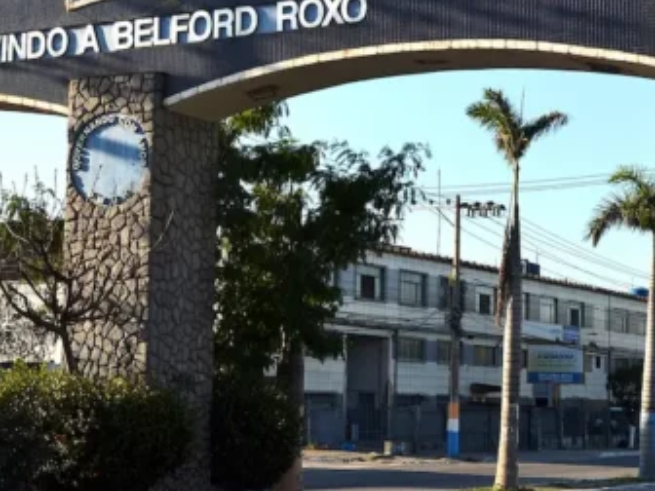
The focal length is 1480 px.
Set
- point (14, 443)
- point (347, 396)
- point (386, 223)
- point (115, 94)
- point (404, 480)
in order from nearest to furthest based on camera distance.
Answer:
point (14, 443) < point (115, 94) < point (386, 223) < point (404, 480) < point (347, 396)

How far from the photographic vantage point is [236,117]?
26745 mm

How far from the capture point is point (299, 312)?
84.8 feet

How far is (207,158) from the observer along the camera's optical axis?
937 inches

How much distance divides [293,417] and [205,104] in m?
5.41

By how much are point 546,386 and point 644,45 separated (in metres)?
61.6

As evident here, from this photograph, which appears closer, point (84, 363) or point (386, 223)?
point (84, 363)

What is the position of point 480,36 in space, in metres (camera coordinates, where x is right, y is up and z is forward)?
(2.08, 2.85, 20.16)

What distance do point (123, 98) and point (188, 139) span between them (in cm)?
125

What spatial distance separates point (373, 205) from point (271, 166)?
214 centimetres

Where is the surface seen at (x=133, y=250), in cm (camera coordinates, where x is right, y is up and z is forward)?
(-296, -7, 2240)

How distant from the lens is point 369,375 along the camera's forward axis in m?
69.9

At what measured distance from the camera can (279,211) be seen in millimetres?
26233

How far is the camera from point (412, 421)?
6994 centimetres

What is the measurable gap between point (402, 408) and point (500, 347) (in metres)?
11.5

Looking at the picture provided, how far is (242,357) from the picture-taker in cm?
2589

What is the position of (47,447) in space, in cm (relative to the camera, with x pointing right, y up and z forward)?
(-379, -274, 1990)

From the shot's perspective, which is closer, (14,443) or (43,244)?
(14,443)

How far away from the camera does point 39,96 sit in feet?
77.6

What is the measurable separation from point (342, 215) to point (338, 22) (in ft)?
19.2

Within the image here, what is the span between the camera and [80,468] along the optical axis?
20716 mm

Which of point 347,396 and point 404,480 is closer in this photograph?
point 404,480

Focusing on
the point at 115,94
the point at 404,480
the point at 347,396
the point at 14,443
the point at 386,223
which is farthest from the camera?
the point at 347,396
